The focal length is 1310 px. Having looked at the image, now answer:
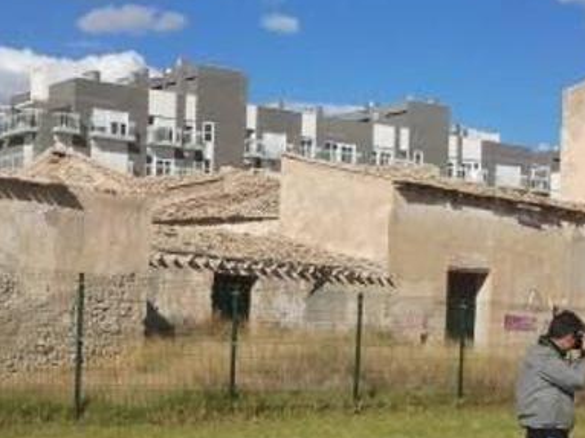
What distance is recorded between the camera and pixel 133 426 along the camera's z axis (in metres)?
17.7

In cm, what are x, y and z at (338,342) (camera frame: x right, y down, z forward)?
(75, 203, 2142)

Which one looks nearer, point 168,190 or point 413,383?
point 413,383

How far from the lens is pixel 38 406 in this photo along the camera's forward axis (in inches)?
692

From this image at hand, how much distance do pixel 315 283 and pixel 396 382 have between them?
6.75m

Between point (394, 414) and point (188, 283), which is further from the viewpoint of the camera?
point (188, 283)

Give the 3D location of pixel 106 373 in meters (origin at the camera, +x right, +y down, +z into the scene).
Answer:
(-2.75, 2.28, 19.31)

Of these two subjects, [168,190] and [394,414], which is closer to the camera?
[394,414]

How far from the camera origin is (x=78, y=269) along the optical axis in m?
22.6

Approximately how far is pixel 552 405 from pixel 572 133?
98.4 feet

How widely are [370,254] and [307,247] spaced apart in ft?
4.79

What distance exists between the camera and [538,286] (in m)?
33.5

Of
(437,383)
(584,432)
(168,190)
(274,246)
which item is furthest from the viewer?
(168,190)

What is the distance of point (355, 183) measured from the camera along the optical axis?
30.8 m

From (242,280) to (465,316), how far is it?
20.3 feet

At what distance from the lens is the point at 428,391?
872 inches

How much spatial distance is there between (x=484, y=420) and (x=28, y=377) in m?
6.98

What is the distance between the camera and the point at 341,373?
21130 mm

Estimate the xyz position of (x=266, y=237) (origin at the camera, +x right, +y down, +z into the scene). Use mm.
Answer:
(-607, 431, 30639)

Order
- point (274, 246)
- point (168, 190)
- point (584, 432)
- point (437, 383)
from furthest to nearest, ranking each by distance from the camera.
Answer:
point (168, 190) → point (274, 246) → point (437, 383) → point (584, 432)

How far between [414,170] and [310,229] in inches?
287

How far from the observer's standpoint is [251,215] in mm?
33906

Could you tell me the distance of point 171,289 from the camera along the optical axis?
2536cm
